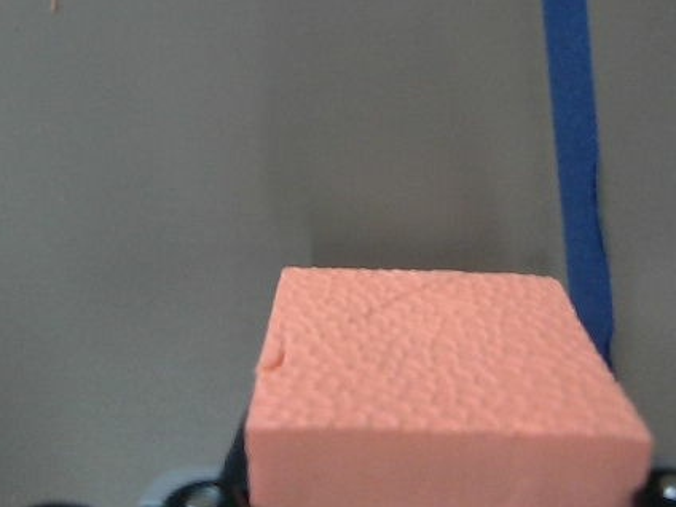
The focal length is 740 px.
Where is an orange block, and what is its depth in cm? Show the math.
Position in the image: (426, 400)
Opposite edges: (252, 400), (627, 400)
Size in the image = 627 - 252 = 375 px
Physical size ≈ 6.3 cm
Depth = focal length · physical size / size in the image = 740 · 6.3 / 375 = 12.4 cm
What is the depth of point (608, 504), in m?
0.115
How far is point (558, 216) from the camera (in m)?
0.174
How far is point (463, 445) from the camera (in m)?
0.116
